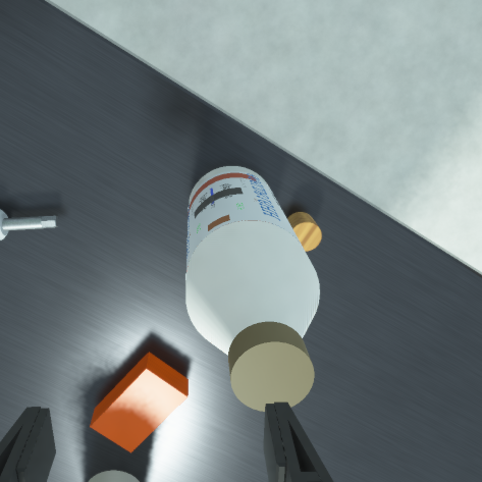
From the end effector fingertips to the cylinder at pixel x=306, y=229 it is 0.236 m.
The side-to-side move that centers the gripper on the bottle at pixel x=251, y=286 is 0.032 m right.
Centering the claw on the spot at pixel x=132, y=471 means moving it 0.049 m left and 0.283 m down.
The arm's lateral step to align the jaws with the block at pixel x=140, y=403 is 0.036 m left.
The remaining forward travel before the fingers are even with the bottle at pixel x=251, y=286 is 0.080 m.
